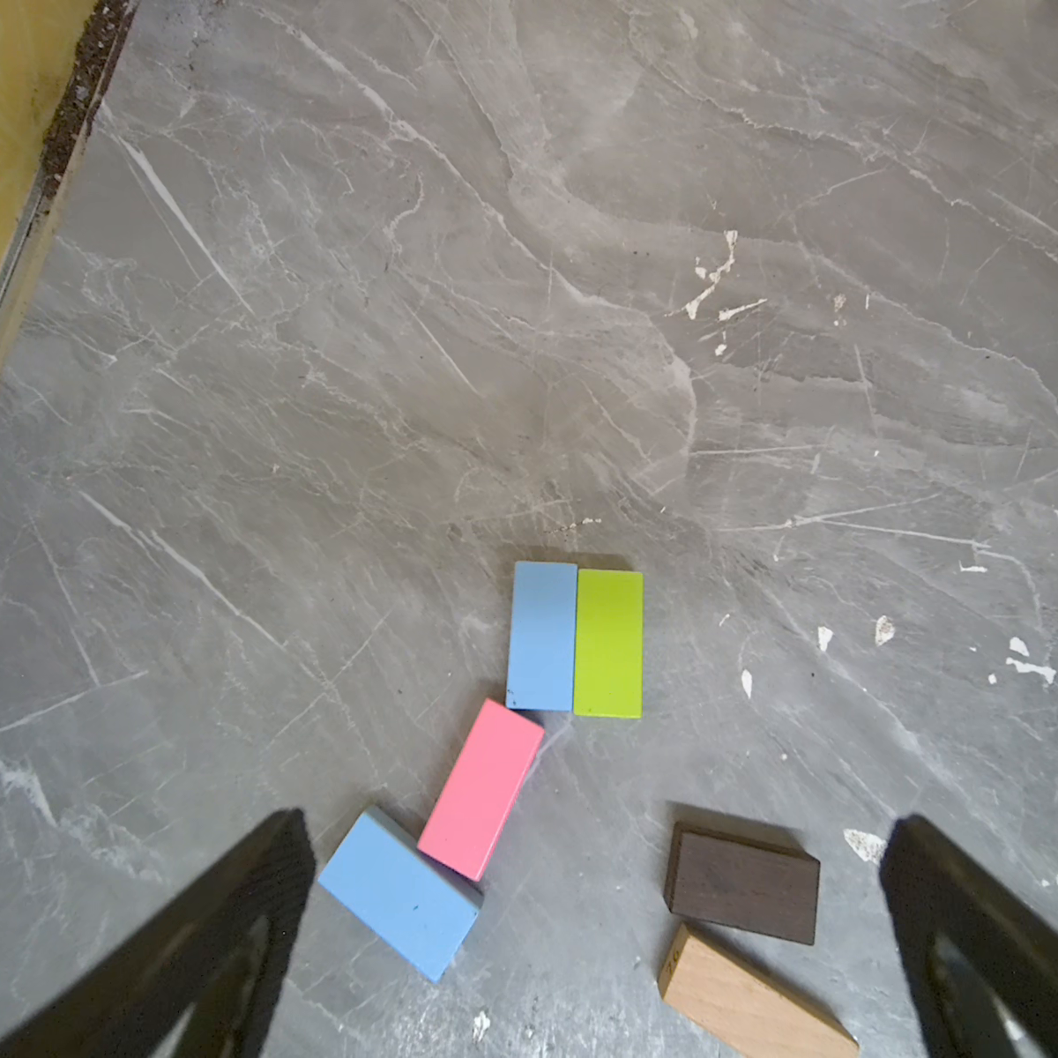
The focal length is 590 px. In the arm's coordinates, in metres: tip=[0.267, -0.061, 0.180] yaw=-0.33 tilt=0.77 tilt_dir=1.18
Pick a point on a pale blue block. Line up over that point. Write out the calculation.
Pale blue block: at (540, 637)
Where the gripper would land: (562, 758)
Error right in the picture ≈ -0.010 m
Error up in the picture ≈ 0.048 m
Picture right, in the arm's axes = (cos(yaw), sin(yaw)) = (cos(-0.33), sin(-0.33)) = (0.946, -0.324)
Picture up, in the arm's axes = (-sin(yaw), cos(yaw)) = (0.324, 0.946)
Move = error right · picture right + error up · picture up = -0.010 · (0.946, -0.324) + 0.048 · (0.324, 0.946) = (0.006, 0.049) m
Target = tip + move = (0.267, -0.061) + (0.006, 0.049) = (0.273, -0.012) m
Distance to move = √(0.006² + 0.049²) = 0.049 m
Lined up to begin with (within 0.02 m)? 0.049 ≥ 0.02, so no
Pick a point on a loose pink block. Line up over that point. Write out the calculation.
Loose pink block: at (480, 787)
Where the gripper would land: (562, 758)
Error right in the picture ≈ -0.034 m
Error up in the picture ≈ -0.009 m
Picture right, in the arm's axes = (cos(yaw), sin(yaw)) = (cos(-0.33), sin(-0.33)) = (0.946, -0.324)
Picture up, in the arm's axes = (-sin(yaw), cos(yaw)) = (0.324, 0.946)
Move = error right · picture right + error up · picture up = -0.034 · (0.946, -0.324) + (-0.009) · (0.324, 0.946) = (-0.035, 0.003) m
Target = tip + move = (0.267, -0.061) + (-0.035, 0.003) = (0.232, -0.058) m
Distance to move = √((-0.035)² + 0.003²) = 0.035 m
Lined up to begin with (within 0.02 m)? 0.035 ≥ 0.02, so no
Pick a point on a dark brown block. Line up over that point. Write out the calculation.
Dark brown block: at (742, 884)
Where the gripper would land: (562, 758)
Error right in the picture ≈ 0.073 m
Error up in the picture ≈ -0.045 m
Picture right, in the arm's axes = (cos(yaw), sin(yaw)) = (cos(-0.33), sin(-0.33)) = (0.946, -0.324)
Picture up, in the arm's axes = (-sin(yaw), cos(yaw)) = (0.324, 0.946)
Move = error right · picture right + error up · picture up = 0.073 · (0.946, -0.324) + (-0.045) · (0.324, 0.946) = (0.054, -0.066) m
Target = tip + move = (0.267, -0.061) + (0.054, -0.066) = (0.321, -0.127) m
Distance to move = √(0.054² + (-0.066)²) = 0.085 m
Lined up to begin with (within 0.02 m)? 0.085 ≥ 0.02, so no
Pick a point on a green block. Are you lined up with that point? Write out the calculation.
Green block: at (608, 642)
Where the gripper would land: (562, 758)
Error right in the picture ≈ 0.020 m
Error up in the picture ≈ 0.046 m
Picture right, in the arm's axes = (cos(yaw), sin(yaw)) = (cos(-0.33), sin(-0.33)) = (0.946, -0.324)
Picture up, in the arm's axes = (-sin(yaw), cos(yaw)) = (0.324, 0.946)
Move = error right · picture right + error up · picture up = 0.020 · (0.946, -0.324) + 0.046 · (0.324, 0.946) = (0.034, 0.037) m
Target = tip + move = (0.267, -0.061) + (0.034, 0.037) = (0.301, -0.024) m
Distance to move = √(0.034² + 0.037²) = 0.050 m
Lined up (within 0.02 m)? 0.050 ≥ 0.02, so no
